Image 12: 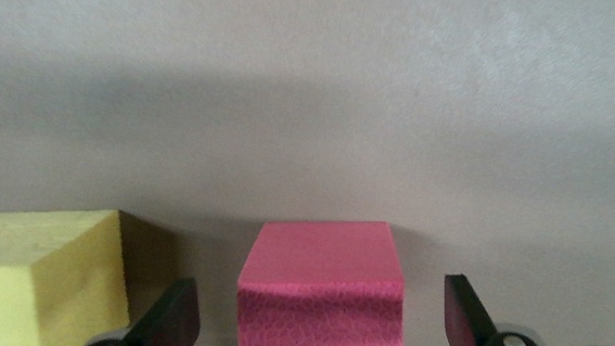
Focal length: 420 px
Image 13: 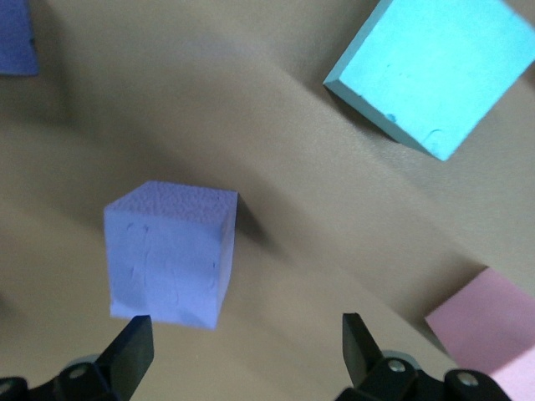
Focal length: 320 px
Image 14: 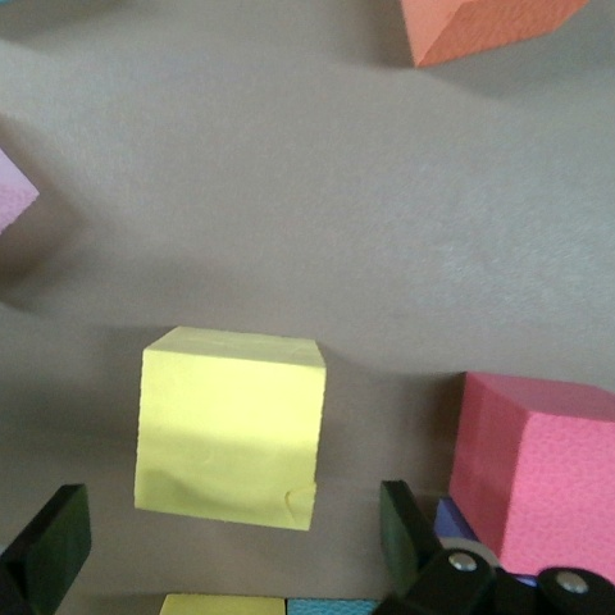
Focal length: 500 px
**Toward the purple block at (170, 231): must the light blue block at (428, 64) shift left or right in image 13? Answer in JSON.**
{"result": "left"}

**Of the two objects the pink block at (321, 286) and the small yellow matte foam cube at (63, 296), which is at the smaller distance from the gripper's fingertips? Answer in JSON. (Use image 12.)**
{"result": "pink block"}

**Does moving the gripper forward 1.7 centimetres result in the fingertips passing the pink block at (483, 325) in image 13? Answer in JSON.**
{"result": false}

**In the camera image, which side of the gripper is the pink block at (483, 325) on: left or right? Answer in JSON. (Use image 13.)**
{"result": "right"}

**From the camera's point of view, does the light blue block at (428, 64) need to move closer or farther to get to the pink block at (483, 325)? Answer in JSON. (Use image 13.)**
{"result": "farther"}

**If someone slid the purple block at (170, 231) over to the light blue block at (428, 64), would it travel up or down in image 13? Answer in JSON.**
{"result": "up"}

